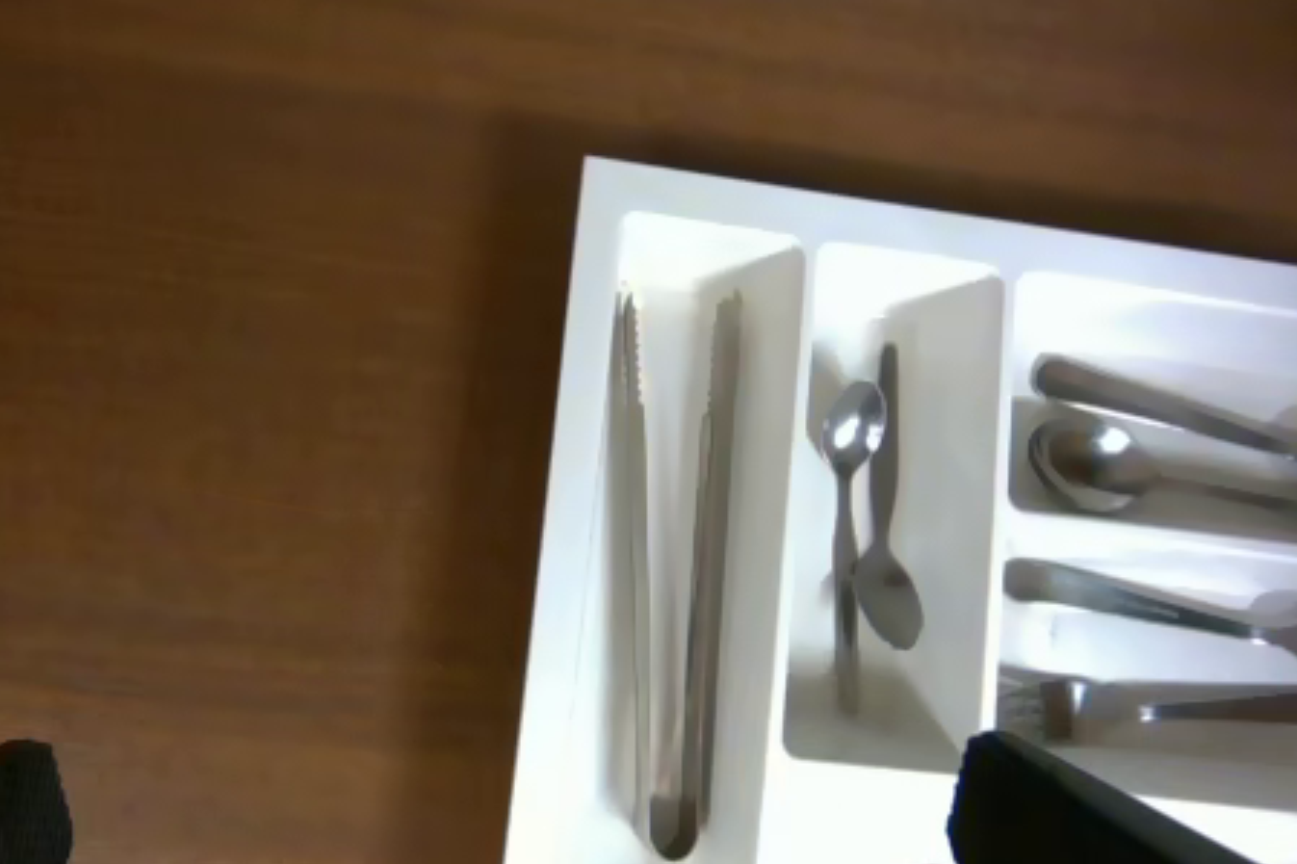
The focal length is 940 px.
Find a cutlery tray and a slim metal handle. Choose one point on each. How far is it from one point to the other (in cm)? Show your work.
Cutlery tray: pixel (1295, 342), depth ≈ 40.4 cm
Slim metal handle: pixel (1070, 382), depth ≈ 41.7 cm
Gap in the image plane ≈ 9.3 cm
Depth gap = 41.7 − 40.4 = 1.3 cm
Total distance = √(gap in the image plane² + depth gap²) = √(9.3² + 1.3²) = 9.4 cm
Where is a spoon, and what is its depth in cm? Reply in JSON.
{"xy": [856, 414], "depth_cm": 40.1}
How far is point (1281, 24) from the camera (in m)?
0.459
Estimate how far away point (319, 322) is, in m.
0.397
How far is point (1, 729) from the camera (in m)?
0.365
